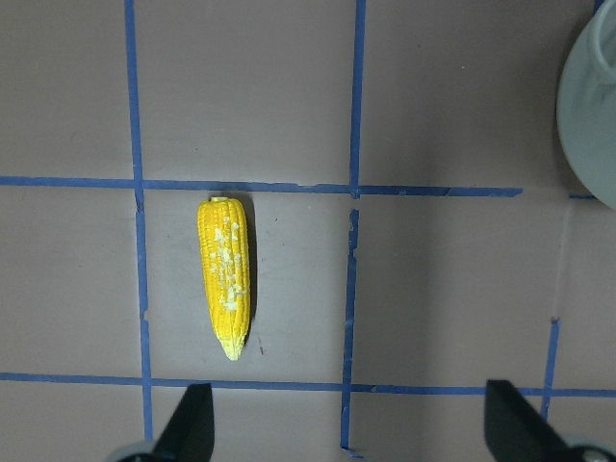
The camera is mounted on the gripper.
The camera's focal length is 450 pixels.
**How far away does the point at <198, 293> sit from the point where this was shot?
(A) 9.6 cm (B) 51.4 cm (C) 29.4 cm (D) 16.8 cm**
B

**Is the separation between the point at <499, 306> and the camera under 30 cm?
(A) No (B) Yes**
A

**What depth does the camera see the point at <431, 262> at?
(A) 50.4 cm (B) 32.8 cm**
A

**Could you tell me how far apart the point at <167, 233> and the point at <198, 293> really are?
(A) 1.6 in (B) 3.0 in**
B

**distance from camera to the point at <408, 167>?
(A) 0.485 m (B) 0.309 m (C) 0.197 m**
A

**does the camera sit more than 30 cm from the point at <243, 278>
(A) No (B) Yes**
B

